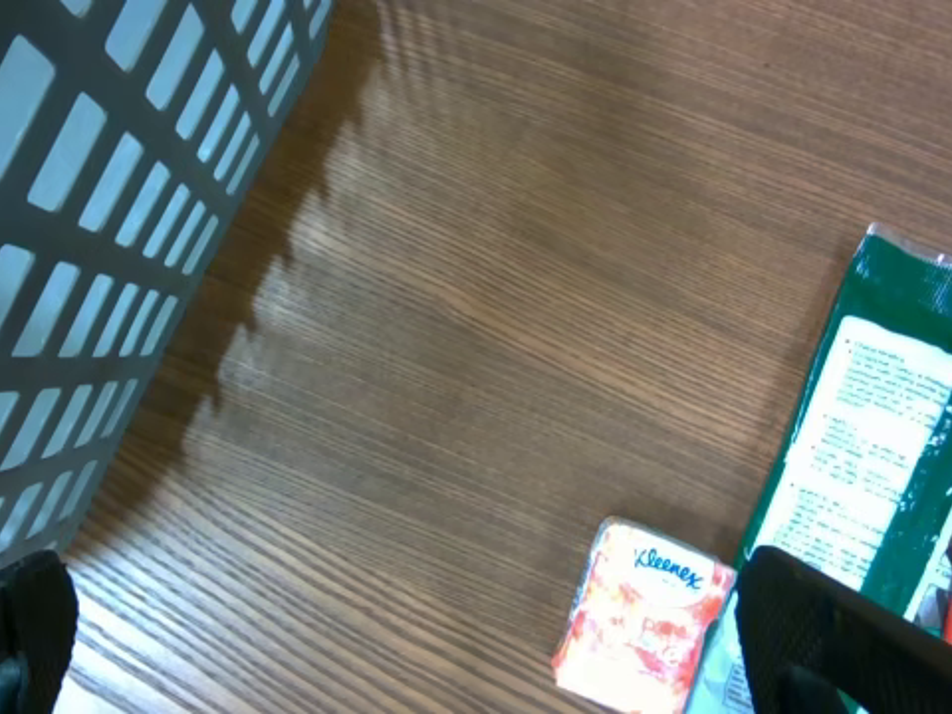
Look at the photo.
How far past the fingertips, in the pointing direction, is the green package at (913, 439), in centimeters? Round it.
I'd say 16 cm.
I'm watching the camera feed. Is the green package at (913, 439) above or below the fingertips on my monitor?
The green package at (913, 439) appears above the fingertips in the image.
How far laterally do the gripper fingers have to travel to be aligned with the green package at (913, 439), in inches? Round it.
9 in to the right, approximately.
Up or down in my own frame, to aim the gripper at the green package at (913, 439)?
It's down.
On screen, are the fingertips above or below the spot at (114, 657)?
The fingertips appear above the spot at (114, 657) in the photo.
